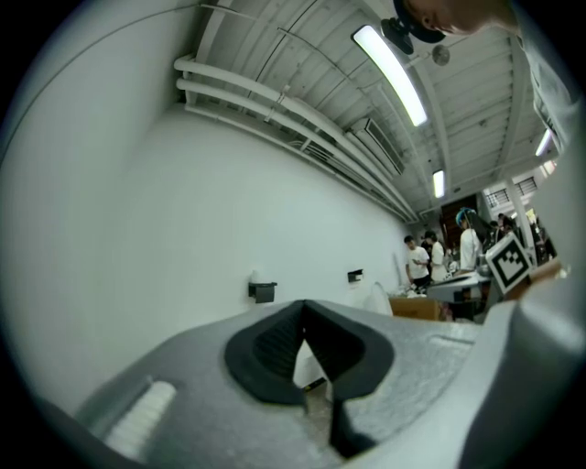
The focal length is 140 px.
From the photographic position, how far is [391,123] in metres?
1.54

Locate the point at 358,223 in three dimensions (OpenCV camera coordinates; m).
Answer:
(1.068, -0.168, 2.282)

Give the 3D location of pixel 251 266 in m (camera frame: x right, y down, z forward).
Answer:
(-0.379, 0.278, 1.101)

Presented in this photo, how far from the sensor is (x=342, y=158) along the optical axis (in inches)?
74.64

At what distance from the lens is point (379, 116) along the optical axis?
4.871 ft

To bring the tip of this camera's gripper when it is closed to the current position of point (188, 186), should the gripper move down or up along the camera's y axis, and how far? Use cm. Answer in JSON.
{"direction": "up", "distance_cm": 44.1}

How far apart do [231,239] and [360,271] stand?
1.65 metres

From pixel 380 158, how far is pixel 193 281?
116.23 inches

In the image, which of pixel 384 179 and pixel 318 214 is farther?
pixel 384 179

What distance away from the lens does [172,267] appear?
754 mm

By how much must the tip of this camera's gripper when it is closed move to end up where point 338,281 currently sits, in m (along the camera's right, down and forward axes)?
(0.506, 0.556, 1.516)

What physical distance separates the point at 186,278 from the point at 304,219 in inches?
49.78

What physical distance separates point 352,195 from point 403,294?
6.709ft

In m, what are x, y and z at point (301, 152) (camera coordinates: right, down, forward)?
(0.067, -1.126, 1.779)

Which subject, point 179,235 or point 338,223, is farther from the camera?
point 338,223

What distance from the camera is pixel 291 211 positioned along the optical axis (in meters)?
1.51

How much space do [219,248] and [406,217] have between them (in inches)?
213.30

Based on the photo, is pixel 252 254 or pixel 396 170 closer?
pixel 252 254

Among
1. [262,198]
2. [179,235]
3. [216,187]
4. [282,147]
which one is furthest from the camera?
[282,147]

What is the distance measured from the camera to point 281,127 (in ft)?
5.86

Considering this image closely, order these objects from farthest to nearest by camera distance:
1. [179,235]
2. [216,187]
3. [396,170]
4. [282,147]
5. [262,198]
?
[396,170] → [282,147] → [262,198] → [216,187] → [179,235]

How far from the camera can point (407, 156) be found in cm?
206.7

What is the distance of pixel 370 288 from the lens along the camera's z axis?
2002mm

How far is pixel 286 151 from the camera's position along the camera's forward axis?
1.76m

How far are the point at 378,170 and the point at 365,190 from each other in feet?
1.89

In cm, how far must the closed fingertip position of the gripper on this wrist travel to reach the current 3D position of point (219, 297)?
105.6

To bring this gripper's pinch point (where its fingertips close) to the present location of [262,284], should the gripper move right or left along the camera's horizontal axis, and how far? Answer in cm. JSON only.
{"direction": "left", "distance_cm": 27.8}
